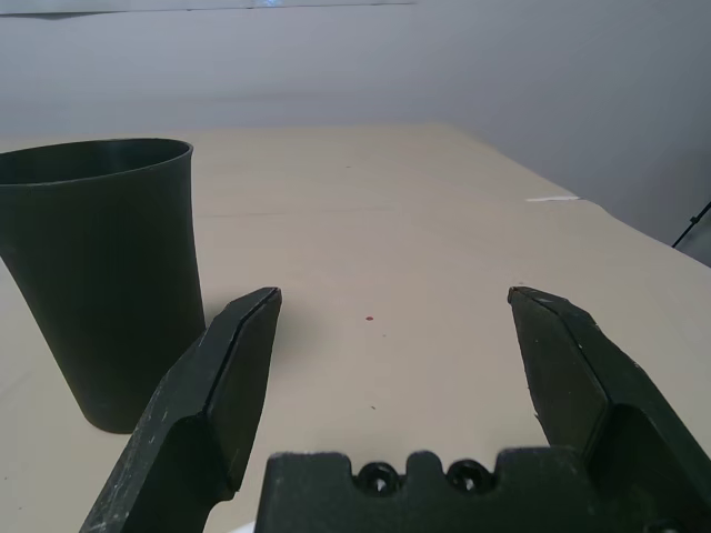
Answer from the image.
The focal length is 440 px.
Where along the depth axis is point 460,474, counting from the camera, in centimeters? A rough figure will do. 6
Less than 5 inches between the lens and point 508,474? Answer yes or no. Yes
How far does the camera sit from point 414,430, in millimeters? 192
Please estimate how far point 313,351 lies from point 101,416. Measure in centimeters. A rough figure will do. 11
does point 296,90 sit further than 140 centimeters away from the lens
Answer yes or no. No
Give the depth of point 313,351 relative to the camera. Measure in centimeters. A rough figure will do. 24
